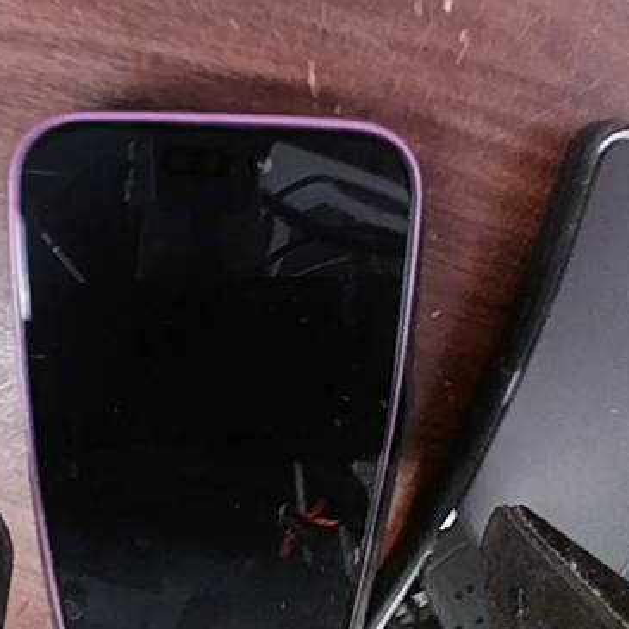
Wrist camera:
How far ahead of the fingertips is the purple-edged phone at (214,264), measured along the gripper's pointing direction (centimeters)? The purple-edged phone at (214,264): 2.5 cm.
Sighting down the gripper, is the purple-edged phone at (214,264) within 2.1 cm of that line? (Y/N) N
